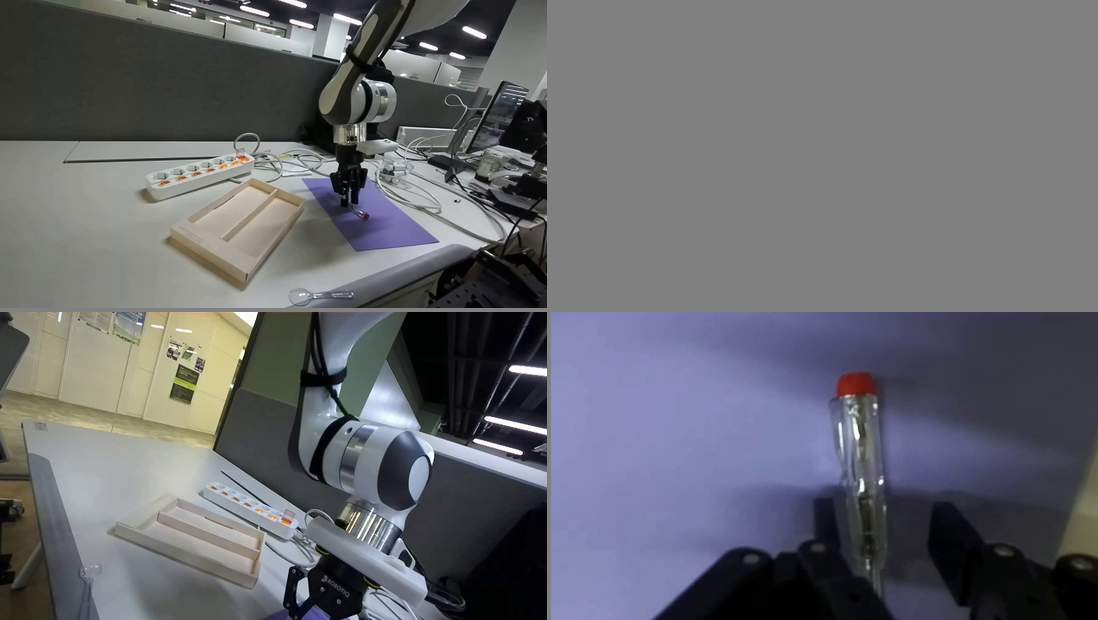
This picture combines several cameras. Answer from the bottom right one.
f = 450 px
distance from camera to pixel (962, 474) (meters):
0.191
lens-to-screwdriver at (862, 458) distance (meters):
0.178
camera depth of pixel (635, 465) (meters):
0.181
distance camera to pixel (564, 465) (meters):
0.179
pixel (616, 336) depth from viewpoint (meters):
0.182
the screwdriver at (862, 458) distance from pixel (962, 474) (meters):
0.045
